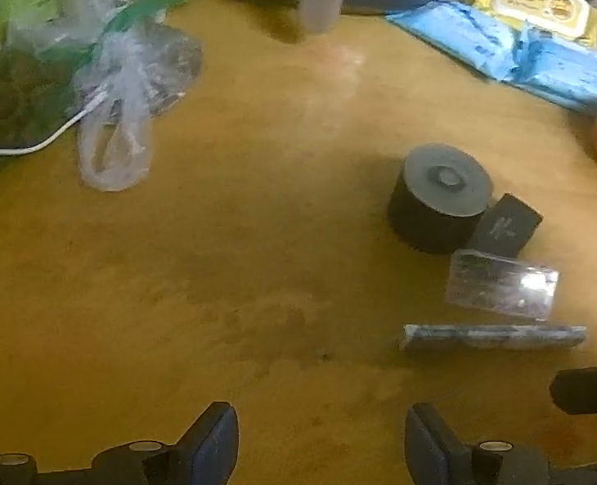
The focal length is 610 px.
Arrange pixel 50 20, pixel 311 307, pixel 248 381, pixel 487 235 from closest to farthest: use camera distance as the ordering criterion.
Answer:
pixel 248 381 → pixel 311 307 → pixel 487 235 → pixel 50 20

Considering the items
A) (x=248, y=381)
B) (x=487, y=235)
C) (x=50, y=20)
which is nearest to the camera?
(x=248, y=381)

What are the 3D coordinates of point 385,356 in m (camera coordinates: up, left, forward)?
(-0.061, -0.047, 0.322)

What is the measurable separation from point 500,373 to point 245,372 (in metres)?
0.144

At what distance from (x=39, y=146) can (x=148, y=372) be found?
0.162 meters

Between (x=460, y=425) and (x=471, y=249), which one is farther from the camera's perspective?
(x=471, y=249)

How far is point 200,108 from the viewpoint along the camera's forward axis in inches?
16.65

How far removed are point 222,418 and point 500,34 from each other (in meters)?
0.494

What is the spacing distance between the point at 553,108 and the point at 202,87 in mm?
306

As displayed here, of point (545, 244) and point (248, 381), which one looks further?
point (545, 244)

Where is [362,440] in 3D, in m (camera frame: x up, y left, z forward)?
(-0.098, -0.032, 0.290)

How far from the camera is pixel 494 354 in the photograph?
333mm

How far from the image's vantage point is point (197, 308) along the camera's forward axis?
32.3 centimetres

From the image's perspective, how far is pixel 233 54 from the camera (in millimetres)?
470

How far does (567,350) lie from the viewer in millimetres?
343

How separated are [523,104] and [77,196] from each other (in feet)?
1.223

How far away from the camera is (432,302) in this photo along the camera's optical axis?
0.350 m

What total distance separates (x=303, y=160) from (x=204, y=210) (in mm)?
81

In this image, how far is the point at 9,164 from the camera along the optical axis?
36.2 cm

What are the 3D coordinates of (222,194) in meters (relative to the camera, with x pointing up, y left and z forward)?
(0.030, 0.047, 0.375)

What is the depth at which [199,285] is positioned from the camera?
13.04 inches

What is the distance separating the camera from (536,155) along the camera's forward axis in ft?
1.495
